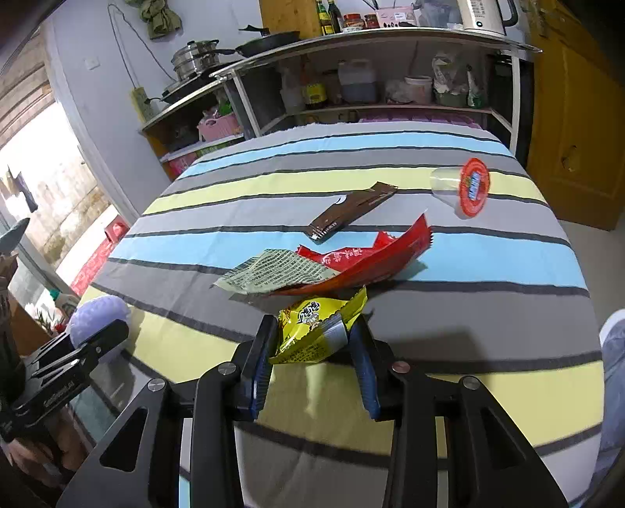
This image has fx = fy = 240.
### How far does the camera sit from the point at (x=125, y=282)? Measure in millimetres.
227 millimetres

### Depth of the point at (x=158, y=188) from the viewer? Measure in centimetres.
118.5 centimetres

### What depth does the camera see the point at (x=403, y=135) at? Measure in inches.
11.2 inches

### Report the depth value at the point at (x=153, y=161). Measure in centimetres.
109.3 centimetres

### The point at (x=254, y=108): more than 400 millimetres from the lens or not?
Yep

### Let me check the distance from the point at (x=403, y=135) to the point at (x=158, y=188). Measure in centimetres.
140.6 centimetres

